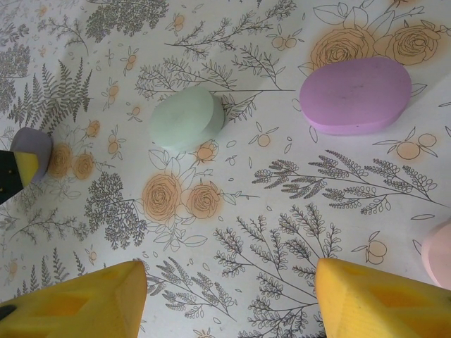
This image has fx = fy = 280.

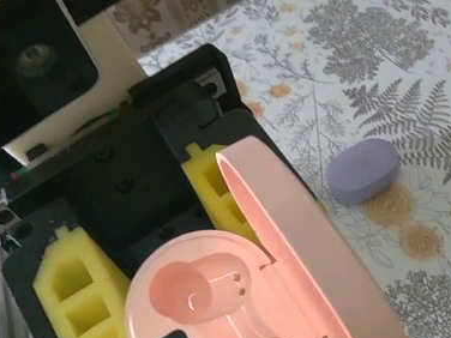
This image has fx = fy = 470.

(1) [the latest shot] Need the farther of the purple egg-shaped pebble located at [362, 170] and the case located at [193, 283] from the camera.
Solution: purple egg-shaped pebble
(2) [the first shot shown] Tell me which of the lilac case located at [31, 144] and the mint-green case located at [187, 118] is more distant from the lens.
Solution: lilac case
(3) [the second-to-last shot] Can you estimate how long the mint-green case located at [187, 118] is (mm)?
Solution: 61
